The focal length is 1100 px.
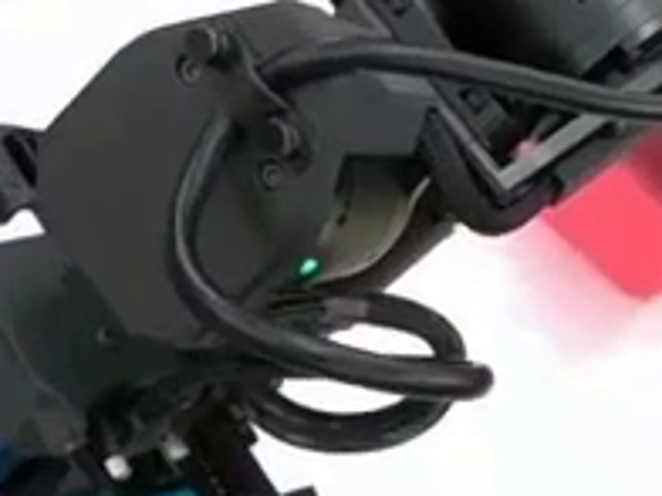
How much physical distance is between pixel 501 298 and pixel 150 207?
0.425 meters

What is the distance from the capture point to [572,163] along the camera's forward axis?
0.982 feet

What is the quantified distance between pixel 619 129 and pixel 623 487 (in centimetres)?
38.5

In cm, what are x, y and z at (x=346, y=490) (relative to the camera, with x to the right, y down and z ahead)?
(0.8, 11.8, 52.3)

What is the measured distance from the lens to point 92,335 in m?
0.306

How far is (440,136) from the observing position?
0.922 ft

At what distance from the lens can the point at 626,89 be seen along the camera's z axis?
29.4 cm

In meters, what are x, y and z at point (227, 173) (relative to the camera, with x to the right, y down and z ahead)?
(-0.025, -0.018, 0.282)

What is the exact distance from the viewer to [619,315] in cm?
73.9

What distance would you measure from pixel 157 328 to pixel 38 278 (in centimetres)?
4.6

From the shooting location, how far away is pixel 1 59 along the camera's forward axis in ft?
1.906

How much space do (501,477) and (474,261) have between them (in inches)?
6.20

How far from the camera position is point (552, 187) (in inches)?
11.84

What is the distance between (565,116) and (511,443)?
0.341 m

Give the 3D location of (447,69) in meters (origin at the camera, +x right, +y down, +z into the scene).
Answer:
(0.029, -0.043, 0.272)

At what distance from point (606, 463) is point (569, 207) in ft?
0.617

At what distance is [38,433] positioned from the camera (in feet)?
0.980

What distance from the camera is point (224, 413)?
342mm
